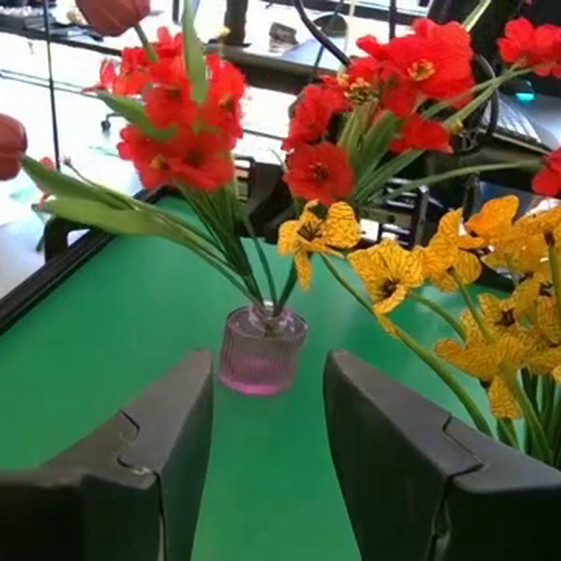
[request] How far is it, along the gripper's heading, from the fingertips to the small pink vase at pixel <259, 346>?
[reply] 27 centimetres
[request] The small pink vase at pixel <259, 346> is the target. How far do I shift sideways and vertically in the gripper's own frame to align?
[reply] right: 2 centimetres, then down: 13 centimetres
